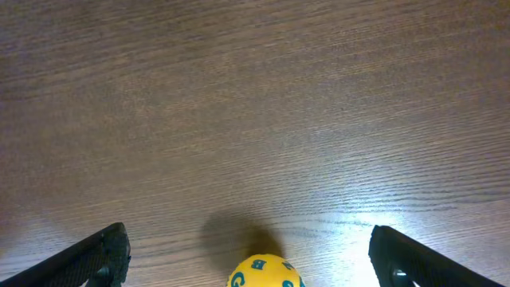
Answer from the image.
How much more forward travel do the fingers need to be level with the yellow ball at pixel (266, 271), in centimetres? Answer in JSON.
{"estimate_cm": 6.4}
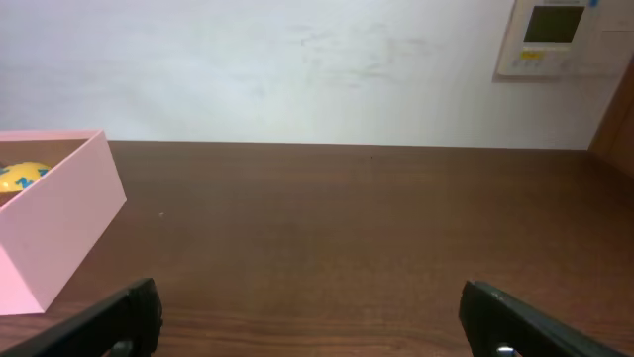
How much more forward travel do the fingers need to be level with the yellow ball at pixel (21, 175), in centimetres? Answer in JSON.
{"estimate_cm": 25.5}
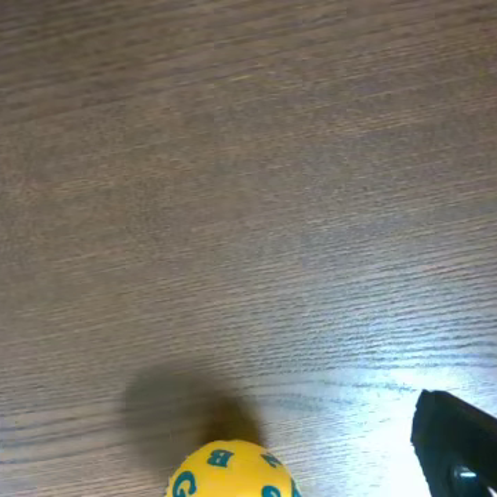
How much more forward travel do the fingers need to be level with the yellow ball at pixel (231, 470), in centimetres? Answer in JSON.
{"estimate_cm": 6.4}
